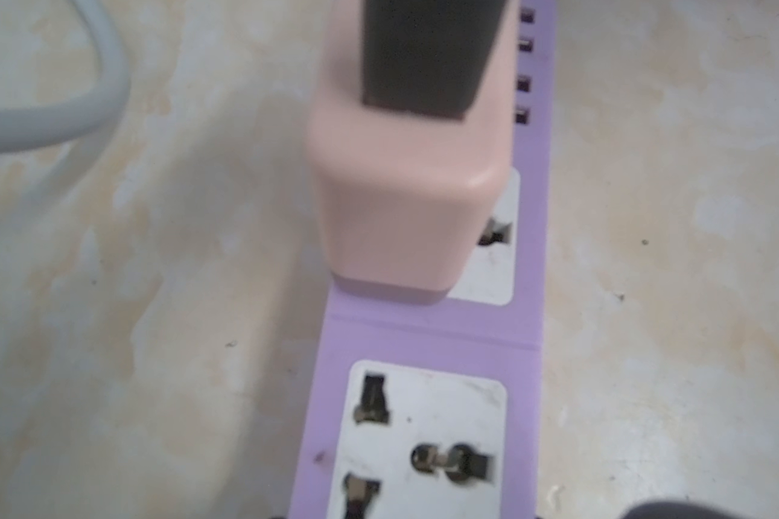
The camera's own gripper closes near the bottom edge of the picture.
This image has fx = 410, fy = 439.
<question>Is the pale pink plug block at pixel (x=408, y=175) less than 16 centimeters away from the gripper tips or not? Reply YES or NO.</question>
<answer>YES.</answer>
